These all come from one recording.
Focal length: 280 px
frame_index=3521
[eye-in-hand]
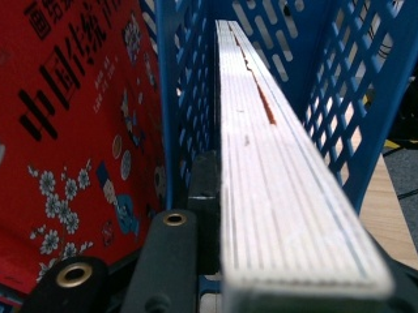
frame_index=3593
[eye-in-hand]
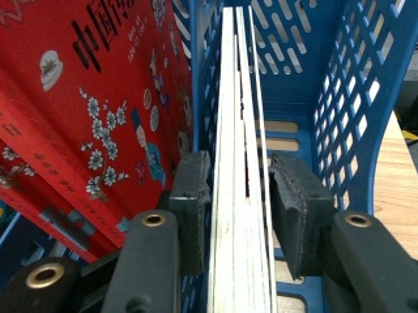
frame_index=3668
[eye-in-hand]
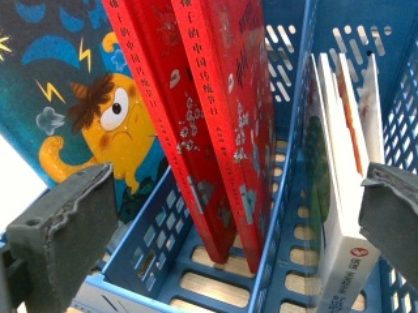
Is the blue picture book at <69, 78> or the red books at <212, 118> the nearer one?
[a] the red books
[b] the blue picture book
a
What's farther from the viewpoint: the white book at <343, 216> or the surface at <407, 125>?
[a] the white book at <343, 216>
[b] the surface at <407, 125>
b
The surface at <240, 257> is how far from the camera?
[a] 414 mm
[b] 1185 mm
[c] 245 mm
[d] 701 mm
c
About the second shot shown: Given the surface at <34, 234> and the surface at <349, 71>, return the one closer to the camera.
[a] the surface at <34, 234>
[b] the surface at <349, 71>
a
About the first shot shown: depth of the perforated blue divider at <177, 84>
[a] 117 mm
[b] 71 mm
a
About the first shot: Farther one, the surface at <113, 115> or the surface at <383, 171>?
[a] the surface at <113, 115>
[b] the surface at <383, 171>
b
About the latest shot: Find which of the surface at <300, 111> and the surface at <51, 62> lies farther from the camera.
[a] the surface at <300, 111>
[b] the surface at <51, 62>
a
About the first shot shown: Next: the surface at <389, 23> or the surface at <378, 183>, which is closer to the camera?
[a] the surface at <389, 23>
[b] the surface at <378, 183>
a
